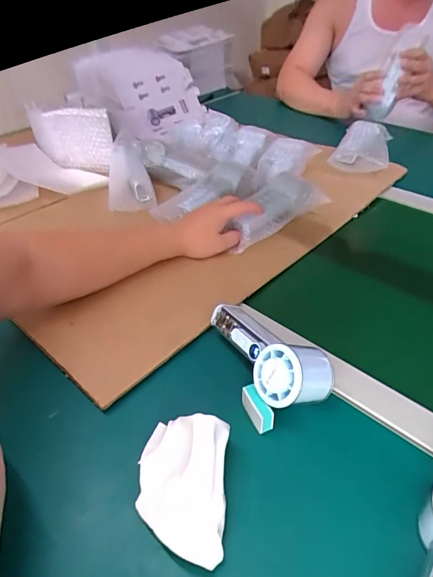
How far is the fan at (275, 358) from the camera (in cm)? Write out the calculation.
Edge pixels: (210, 323), (332, 387)
Physical span ≈ 14.9 cm
Span in pixels = sqrt((332 - 210)^2 + (387 - 323)^2) = 138 px
Focal length ≈ 400 px
Distance from the camera = focal length * physical span / span in pixels = 400 * 14.9 / 138 = 43.2 cm
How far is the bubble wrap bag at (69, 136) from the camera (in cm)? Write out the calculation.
Edge pixels: (35, 141), (113, 141)
Physical span ≈ 15.9 cm
Span in pixels = 113 - 35 = 78 px
Distance from the camera = focal length * physical span / span in pixels = 400 * 15.9 / 78 = 81.5 cm
